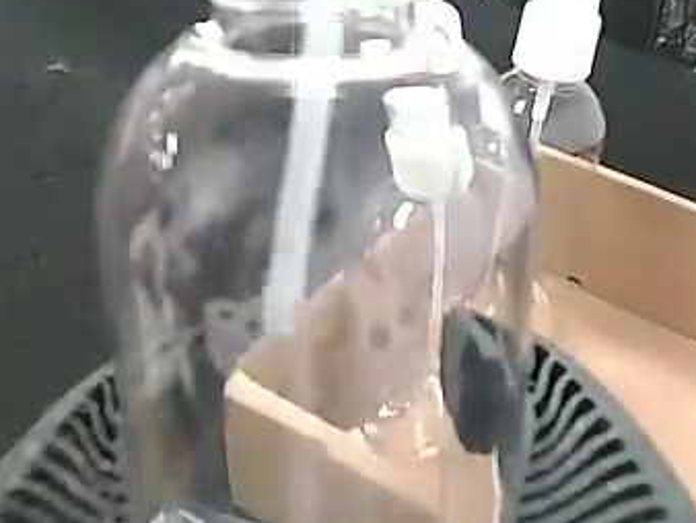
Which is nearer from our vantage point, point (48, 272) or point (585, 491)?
point (585, 491)

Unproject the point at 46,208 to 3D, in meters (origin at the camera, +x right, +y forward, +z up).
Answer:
(-0.112, 0.354, 0.020)

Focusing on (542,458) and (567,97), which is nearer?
(542,458)

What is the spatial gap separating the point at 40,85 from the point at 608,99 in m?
0.251

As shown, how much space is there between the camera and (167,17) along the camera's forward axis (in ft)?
1.477

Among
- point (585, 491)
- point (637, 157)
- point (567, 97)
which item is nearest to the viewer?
point (585, 491)

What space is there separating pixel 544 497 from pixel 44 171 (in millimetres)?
309

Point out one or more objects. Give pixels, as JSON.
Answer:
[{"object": "open bottle", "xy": [311, 291]}]

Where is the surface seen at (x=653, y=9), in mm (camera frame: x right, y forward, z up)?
(167, 496, 137)

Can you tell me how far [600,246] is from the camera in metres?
0.313

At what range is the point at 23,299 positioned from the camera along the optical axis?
32.2 cm

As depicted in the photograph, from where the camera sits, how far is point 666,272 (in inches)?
12.18

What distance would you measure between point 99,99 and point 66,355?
0.456ft

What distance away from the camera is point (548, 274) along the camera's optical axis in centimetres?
33.0

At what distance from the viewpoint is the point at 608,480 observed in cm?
9.6

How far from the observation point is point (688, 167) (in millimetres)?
377

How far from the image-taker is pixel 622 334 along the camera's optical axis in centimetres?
31.3

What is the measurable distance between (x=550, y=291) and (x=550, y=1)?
0.108 meters
